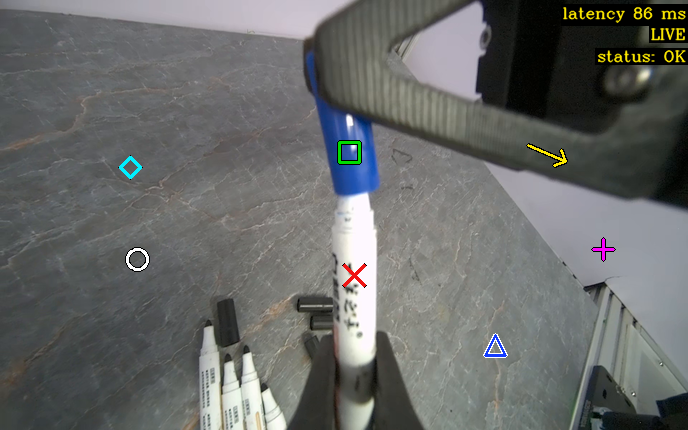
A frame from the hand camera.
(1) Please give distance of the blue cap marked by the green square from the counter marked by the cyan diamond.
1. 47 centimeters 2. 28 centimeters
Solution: 2
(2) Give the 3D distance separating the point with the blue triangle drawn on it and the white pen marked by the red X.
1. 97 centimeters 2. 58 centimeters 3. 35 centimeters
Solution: 3
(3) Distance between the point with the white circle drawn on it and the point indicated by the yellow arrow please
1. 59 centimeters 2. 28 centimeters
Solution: 2
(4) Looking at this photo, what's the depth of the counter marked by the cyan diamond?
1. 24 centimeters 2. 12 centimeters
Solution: 1
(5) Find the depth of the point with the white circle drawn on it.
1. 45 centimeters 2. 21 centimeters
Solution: 2
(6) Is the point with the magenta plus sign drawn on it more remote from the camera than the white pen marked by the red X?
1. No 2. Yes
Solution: 2
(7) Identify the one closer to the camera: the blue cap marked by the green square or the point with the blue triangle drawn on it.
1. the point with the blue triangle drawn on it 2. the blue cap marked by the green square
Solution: 2
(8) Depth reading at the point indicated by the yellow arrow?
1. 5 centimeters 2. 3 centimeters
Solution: 1
